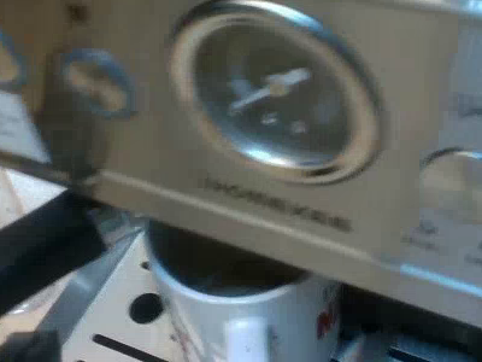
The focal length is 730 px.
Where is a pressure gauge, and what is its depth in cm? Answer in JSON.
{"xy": [271, 88], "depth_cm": 15.2}
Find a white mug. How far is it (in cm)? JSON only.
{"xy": [256, 317], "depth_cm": 27.9}
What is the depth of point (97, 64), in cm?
16.3
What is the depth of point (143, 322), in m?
0.378
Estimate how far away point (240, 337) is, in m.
0.277
